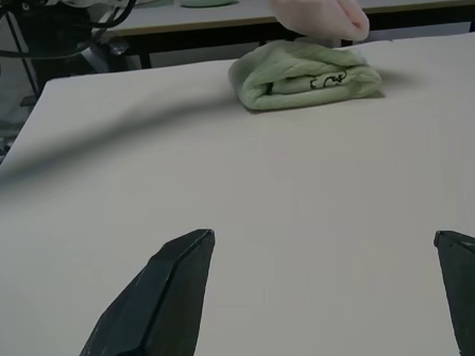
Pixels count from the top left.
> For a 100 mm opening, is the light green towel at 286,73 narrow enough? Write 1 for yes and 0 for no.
1
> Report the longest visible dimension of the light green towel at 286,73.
Somewhere around 169 mm.
